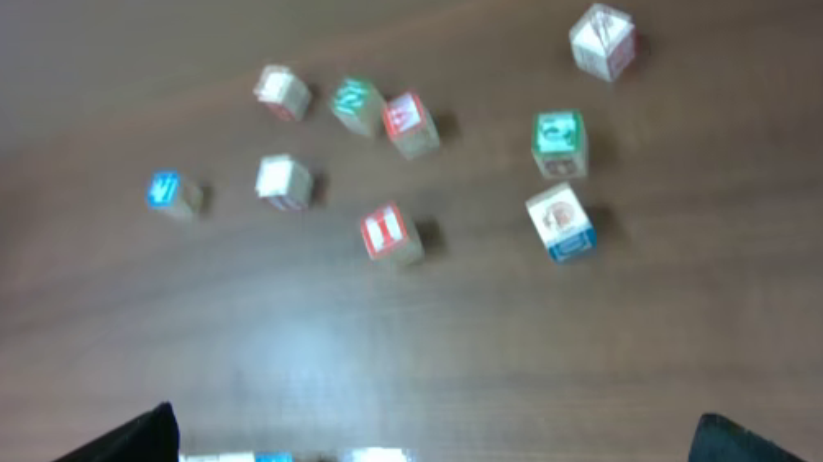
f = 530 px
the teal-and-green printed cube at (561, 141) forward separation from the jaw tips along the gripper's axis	10 in
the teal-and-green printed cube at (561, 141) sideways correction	3 in right
